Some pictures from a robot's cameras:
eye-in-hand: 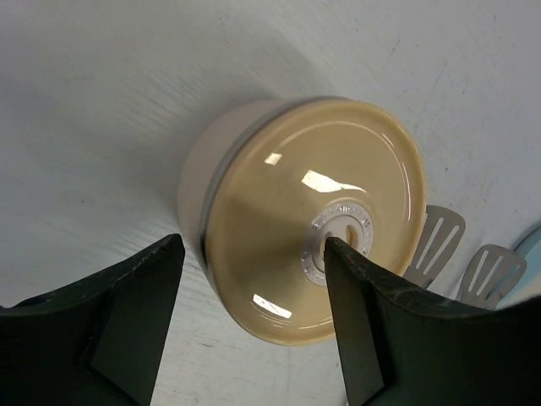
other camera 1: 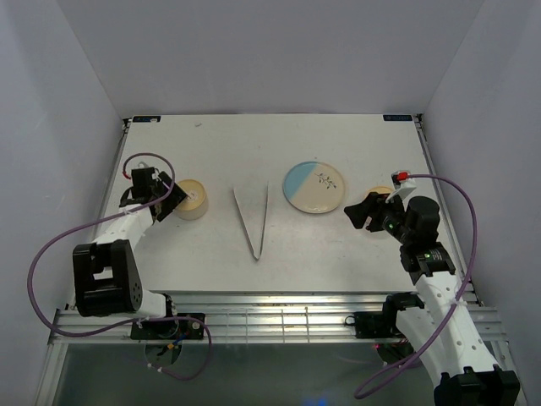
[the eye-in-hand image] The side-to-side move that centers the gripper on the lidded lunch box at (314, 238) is 2.7 cm to the right.
